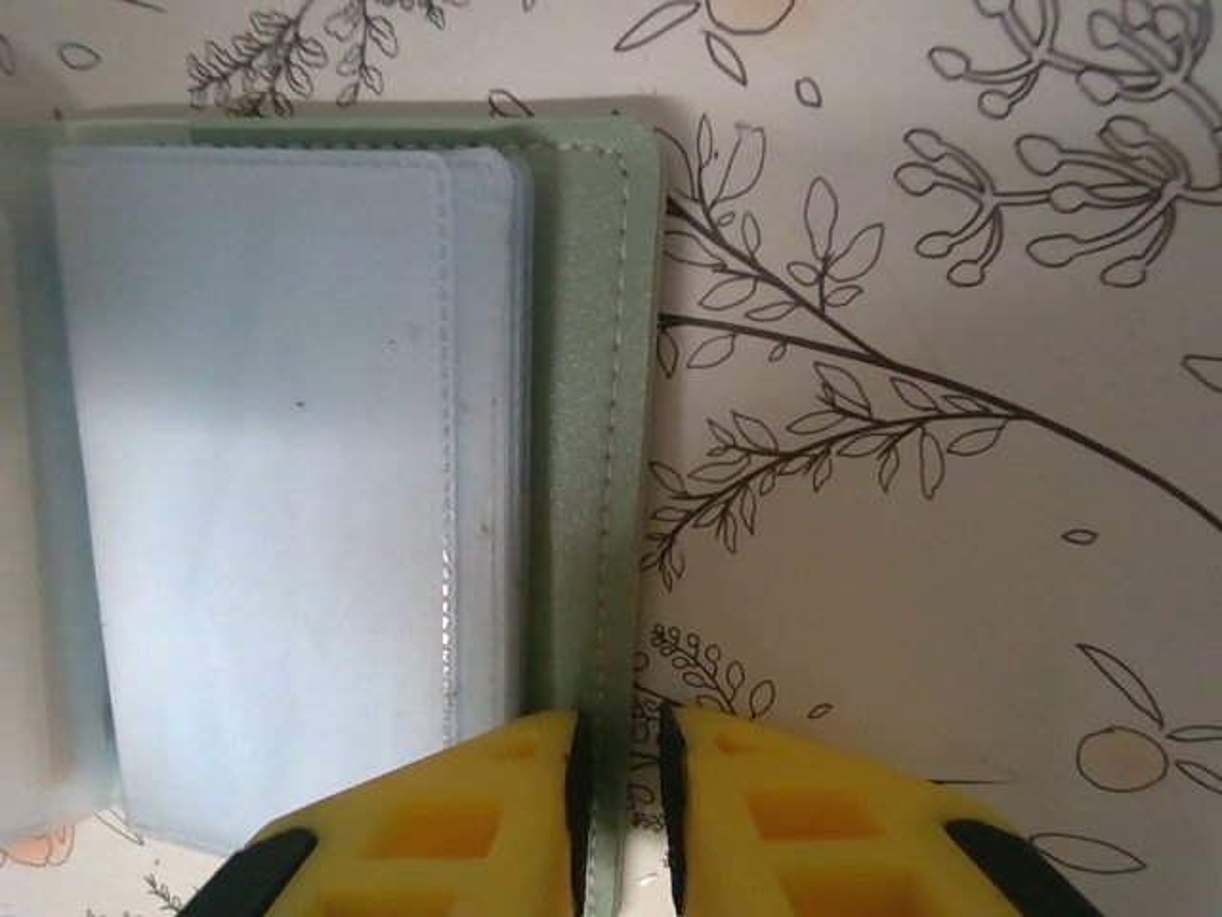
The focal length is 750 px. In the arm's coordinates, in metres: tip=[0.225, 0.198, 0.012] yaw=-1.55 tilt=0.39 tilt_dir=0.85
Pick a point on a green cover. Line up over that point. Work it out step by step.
Green cover: at (596, 167)
Going straight down, the gripper lands at: (626, 742)
Gap right in the image ~ -0.002 m
Gap up in the image ~ 0.068 m
Image right, in the arm's axes = (cos(yaw), sin(yaw)) = (cos(-1.55), sin(-1.55)) = (0.021, -1.000)
Image up, in the arm's axes = (-sin(yaw), cos(yaw)) = (1.000, 0.021)
Move = gap right * image right + gap up * image up = -0.002 * (0.021, -1.000) + 0.068 * (1.000, 0.021) = (0.068, 0.003) m
Target = tip + move = (0.225, 0.198) + (0.068, 0.003) = (0.293, 0.201) m
Length of the move = sqrt(0.068**2 + 0.003**2) = 0.068 m
Already lined up (within 0.02 m)? 0.068 >= 0.02, so no
